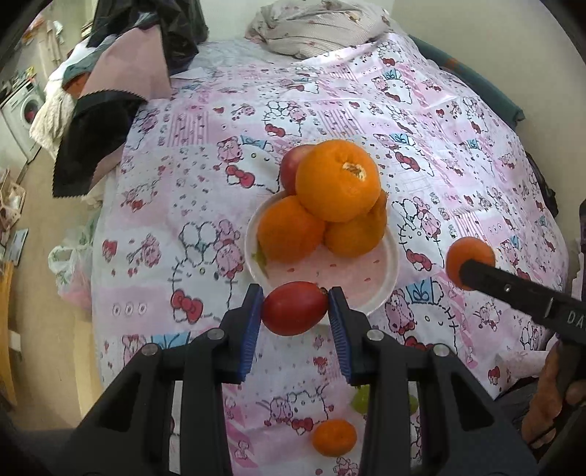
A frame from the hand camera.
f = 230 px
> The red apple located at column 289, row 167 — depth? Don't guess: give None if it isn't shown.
261 mm
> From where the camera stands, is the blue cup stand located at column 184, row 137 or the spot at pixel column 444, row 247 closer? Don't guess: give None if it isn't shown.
None
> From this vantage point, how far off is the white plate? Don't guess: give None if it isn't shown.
253 mm
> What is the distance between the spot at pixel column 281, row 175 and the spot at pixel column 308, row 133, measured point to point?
207 mm
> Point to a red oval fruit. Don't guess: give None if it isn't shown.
column 293, row 308
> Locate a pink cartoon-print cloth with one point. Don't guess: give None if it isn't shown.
column 421, row 121
